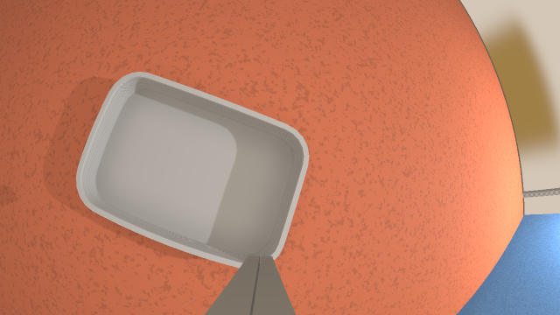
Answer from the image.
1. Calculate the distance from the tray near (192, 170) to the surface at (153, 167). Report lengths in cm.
about 4.9 centimeters
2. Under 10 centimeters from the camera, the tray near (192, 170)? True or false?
false
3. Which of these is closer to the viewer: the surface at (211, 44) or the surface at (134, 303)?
the surface at (134, 303)
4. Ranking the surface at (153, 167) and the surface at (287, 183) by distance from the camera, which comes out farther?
the surface at (287, 183)
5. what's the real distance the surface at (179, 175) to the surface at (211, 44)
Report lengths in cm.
about 18.5 centimeters
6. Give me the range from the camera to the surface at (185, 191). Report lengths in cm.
about 24.5 centimeters
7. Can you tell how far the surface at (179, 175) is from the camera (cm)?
about 24.5 centimeters
